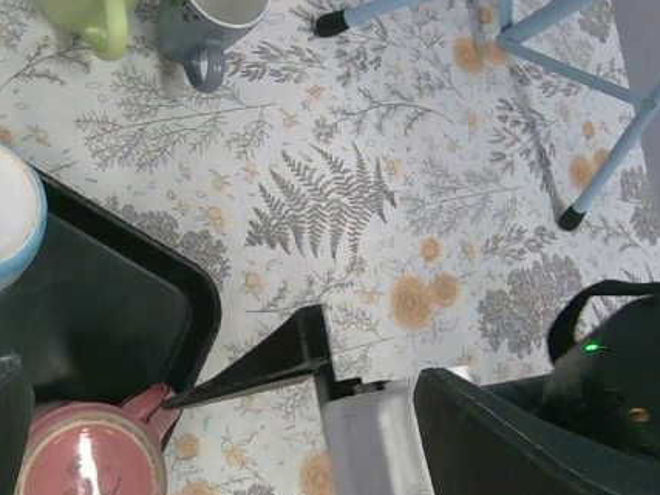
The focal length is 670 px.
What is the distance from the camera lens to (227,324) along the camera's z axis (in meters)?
0.499

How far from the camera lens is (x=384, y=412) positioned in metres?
0.191

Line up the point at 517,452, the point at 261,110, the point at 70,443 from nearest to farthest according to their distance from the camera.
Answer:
1. the point at 517,452
2. the point at 70,443
3. the point at 261,110

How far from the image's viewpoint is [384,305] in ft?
1.908

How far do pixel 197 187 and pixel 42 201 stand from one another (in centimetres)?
16.2

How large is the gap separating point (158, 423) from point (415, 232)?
30.3cm

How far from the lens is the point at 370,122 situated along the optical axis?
0.613 metres

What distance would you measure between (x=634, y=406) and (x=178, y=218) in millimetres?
356

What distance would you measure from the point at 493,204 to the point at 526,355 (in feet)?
0.484

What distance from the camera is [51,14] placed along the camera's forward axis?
0.451 m

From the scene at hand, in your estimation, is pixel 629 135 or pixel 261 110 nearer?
pixel 261 110

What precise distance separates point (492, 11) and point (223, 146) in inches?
14.14

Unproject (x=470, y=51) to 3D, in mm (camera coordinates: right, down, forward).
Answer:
(136, -193, 699)

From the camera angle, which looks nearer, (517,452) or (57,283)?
(517,452)

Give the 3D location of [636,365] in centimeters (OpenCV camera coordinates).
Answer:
(9.4, 3.7, 21.9)

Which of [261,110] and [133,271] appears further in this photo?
[261,110]

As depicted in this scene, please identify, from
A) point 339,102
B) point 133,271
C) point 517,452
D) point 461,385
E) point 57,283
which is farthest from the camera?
point 339,102

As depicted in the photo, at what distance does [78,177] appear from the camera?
458 millimetres

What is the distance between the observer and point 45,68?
1.512 feet

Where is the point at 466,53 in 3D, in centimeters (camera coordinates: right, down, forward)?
(13.1, -19.1, 69.5)

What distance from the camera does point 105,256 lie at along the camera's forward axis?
457 millimetres

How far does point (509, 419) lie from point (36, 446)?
267 mm

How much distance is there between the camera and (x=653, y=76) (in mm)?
856
